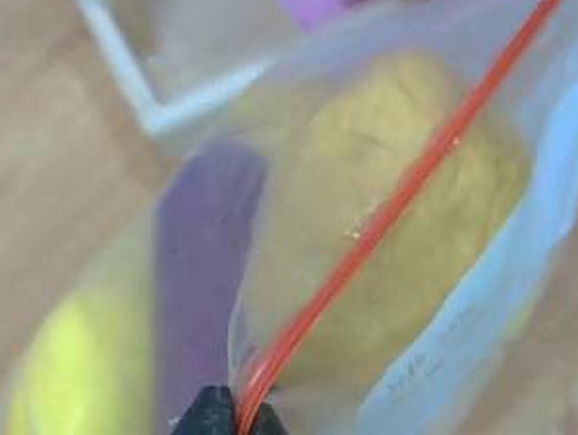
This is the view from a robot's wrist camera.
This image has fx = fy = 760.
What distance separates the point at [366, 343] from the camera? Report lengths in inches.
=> about 6.1 in
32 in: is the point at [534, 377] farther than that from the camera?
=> no
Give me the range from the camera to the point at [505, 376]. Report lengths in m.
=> about 0.364 m
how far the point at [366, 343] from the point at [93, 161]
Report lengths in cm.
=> about 33.2 cm
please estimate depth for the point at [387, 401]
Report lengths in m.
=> about 0.157 m
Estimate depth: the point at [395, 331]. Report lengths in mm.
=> about 157 mm
